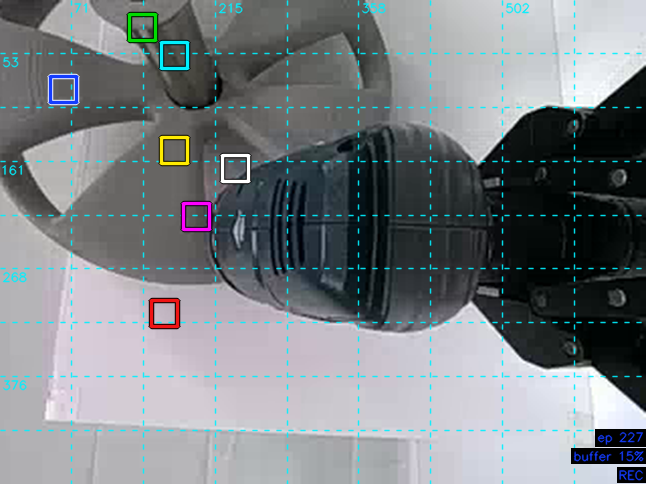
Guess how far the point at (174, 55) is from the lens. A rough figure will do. The distance from the camera to the point at (174, 55) is 248 millimeters.
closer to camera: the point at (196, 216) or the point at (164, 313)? Measured from the camera, the closer of the point at (196, 216) and the point at (164, 313) is the point at (196, 216).
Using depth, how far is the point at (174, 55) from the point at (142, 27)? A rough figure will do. distance from the point at (174, 55) to the point at (142, 27) is roughly 40 millimeters
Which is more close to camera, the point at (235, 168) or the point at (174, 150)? Between the point at (235, 168) and the point at (174, 150), the one that comes first in depth is the point at (174, 150).
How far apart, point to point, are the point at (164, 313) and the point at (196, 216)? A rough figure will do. The vector from the point at (164, 313) to the point at (196, 216) has a length of 101 millimeters.
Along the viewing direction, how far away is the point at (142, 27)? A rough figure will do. The point at (142, 27) appears at a camera distance of 207 millimeters.
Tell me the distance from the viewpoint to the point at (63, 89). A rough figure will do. Looking through the camera, the point at (63, 89) is about 272 millimeters away.
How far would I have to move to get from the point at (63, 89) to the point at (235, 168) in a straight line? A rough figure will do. Taking depth into account, the point at (63, 89) and the point at (235, 168) are 131 millimeters apart.
